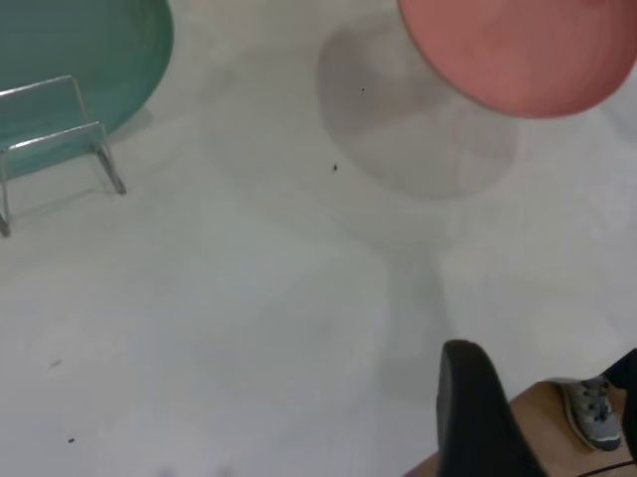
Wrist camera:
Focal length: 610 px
What is the distance between the camera and pixel (315, 149)? No need to be exact. Reply in plain English. Roughly 527 millimeters from the viewpoint.
dist pixel (252, 182) to the rack at (108, 169)? No need to be exact. Reply in plain English. About 109 millimeters apart.
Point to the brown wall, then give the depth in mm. This image doesn't seem to have a brown wall in it.
How far into the scene is the shoe, counting from the camera? No need to be exact. Reply in plain English. It's 1511 millimeters away.
